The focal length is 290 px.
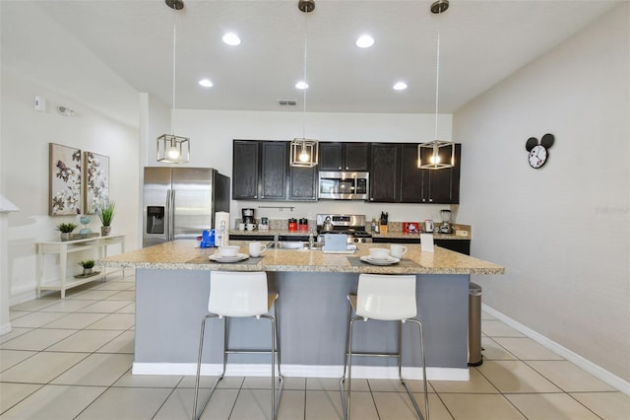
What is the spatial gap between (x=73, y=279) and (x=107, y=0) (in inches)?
151

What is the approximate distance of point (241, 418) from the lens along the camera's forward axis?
1.81 metres

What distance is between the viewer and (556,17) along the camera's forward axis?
2416 mm

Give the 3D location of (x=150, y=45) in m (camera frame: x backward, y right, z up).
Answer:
(-2.95, -1.69, 1.68)

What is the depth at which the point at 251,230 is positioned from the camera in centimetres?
460

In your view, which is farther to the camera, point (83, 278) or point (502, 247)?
point (83, 278)

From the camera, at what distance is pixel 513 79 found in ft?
11.2

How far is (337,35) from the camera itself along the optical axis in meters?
2.70

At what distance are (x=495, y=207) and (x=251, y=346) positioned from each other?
3.38 m

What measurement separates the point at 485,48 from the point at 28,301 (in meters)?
6.25

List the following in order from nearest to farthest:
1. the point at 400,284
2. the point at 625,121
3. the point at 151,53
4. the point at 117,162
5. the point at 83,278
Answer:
the point at 400,284 < the point at 625,121 < the point at 151,53 < the point at 83,278 < the point at 117,162

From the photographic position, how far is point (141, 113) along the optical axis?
13.9 ft

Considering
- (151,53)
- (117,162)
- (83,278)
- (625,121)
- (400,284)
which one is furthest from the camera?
(117,162)

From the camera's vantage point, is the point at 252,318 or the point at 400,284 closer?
the point at 400,284

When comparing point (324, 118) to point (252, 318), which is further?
point (324, 118)

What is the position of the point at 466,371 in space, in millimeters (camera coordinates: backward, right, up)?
(-2260, 1189, -1266)

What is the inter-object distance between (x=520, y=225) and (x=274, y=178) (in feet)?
11.0

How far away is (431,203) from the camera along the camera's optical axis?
4.72 metres

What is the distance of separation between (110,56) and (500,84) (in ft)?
15.2

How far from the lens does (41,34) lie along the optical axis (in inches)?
111

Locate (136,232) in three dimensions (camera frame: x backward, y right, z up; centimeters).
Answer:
(-636, -396, -49)

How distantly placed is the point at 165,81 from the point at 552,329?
524cm

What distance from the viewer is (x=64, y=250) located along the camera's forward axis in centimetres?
394
